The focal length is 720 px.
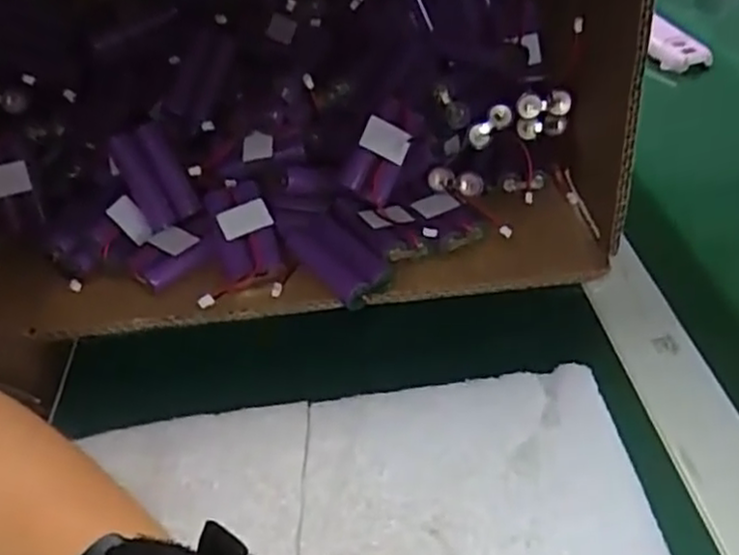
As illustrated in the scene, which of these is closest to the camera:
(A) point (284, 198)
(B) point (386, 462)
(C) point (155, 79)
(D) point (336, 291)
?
(B) point (386, 462)

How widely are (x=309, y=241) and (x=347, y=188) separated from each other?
1.76 inches

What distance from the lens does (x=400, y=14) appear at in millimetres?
519

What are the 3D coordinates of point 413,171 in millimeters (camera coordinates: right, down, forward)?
(29, -69, 465)

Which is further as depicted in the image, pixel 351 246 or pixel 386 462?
pixel 351 246

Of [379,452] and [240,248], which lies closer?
[379,452]

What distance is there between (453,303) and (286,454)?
0.14m

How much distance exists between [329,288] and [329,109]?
0.13 meters

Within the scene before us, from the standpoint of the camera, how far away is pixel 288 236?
17.49 inches

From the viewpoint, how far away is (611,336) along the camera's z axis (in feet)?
1.29

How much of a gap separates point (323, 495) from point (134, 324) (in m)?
0.17

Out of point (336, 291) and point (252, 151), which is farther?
point (252, 151)

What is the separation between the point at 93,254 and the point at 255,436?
0.579 feet

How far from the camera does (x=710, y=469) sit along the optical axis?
32.4 centimetres

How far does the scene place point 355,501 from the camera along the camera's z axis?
314mm

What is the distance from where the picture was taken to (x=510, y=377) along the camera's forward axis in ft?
1.18

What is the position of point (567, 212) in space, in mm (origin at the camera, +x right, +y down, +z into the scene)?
(128, -42, 460)

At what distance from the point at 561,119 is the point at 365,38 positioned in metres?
0.16

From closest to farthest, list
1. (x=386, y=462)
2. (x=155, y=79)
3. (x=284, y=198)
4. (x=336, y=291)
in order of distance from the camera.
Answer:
(x=386, y=462), (x=336, y=291), (x=284, y=198), (x=155, y=79)

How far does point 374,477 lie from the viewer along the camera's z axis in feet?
1.06

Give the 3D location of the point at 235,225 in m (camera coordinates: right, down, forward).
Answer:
(-0.081, -0.031, 0.434)

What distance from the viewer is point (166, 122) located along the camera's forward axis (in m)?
0.50

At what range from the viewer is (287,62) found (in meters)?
0.49
